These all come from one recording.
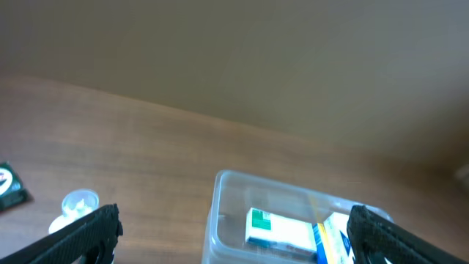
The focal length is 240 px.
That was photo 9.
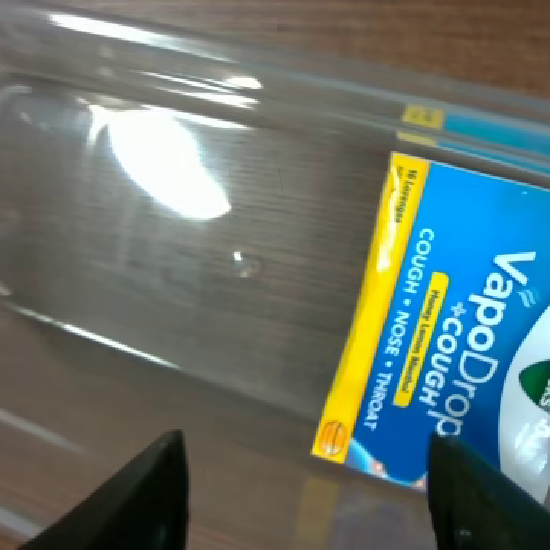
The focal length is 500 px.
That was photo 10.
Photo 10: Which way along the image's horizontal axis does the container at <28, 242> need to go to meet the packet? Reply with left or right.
Right.

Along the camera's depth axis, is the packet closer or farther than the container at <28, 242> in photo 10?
Closer.

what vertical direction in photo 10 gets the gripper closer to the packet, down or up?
Up.

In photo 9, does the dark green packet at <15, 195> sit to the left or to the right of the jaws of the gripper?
Left.

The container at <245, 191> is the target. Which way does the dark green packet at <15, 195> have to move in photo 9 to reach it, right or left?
Right.

